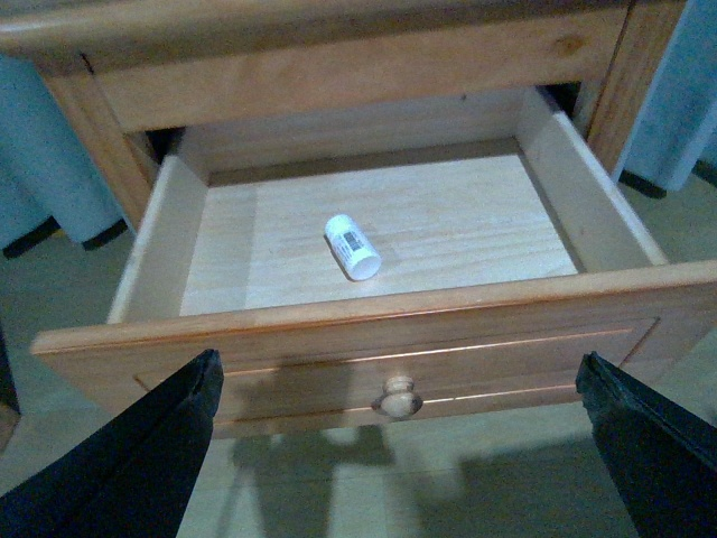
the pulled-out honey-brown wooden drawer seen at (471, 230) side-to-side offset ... right 0.097 metres
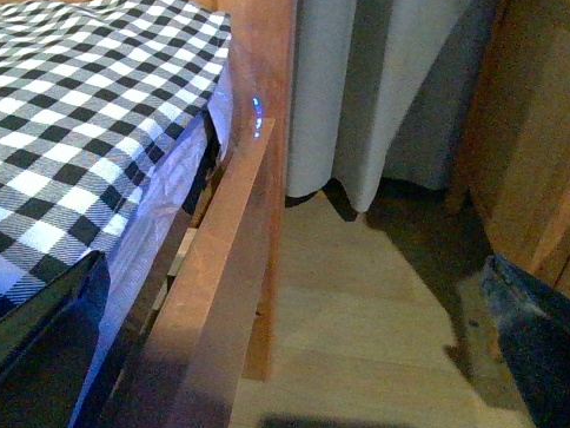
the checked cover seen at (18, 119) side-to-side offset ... left 0.116 metres
